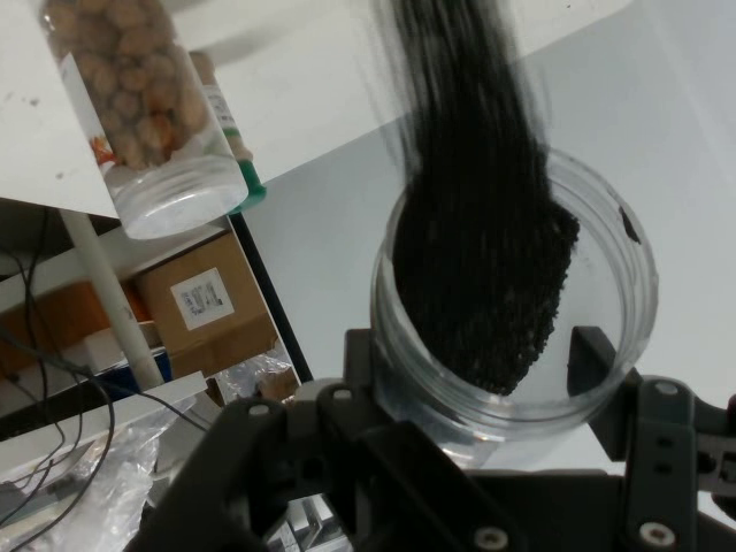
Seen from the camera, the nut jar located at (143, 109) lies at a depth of 33.6 centimetres.
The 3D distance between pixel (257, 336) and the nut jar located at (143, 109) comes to 101.3 centimetres.
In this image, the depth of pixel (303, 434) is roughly 13.9 centimetres.
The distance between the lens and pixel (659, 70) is 82.1 centimetres.
